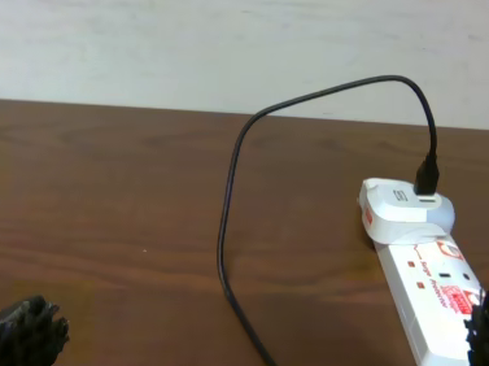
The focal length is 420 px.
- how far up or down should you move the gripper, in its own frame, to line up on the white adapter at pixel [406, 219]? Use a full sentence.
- The up/down move of the end effector in its own frame that lines it up with the white adapter at pixel [406, 219] is 0.096 m down.
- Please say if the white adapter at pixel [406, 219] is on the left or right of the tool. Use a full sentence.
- Relative to my fingers, the white adapter at pixel [406, 219] is on my right.
